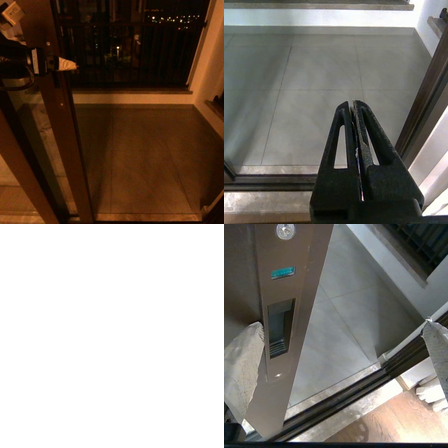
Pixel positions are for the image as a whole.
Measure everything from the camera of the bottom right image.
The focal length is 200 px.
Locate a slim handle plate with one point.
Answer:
(280,317)

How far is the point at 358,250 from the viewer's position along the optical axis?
6.088 ft

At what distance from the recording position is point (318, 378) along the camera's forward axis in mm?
1230

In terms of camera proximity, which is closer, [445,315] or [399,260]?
[445,315]

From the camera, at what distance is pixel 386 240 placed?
5.165 feet

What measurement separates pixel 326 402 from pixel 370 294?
927 millimetres

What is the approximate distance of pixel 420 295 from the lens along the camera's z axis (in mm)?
1557

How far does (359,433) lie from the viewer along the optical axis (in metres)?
1.11

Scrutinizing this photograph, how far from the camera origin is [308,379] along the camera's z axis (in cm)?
120.9

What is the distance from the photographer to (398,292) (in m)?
1.71

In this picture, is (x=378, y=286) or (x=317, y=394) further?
(x=378, y=286)

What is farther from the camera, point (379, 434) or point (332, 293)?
point (332, 293)

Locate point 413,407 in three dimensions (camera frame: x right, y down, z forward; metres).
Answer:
(0.474, 0.443, 1.261)

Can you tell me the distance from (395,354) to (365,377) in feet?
0.78

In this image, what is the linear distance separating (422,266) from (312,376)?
1118mm

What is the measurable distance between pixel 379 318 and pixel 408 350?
1.661ft

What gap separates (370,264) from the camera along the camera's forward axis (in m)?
1.81

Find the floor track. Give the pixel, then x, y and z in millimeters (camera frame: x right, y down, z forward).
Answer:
[345,398], at (54, 367, 1192)

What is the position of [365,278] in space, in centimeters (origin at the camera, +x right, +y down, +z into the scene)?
(24.5, -48.7, 172.1)
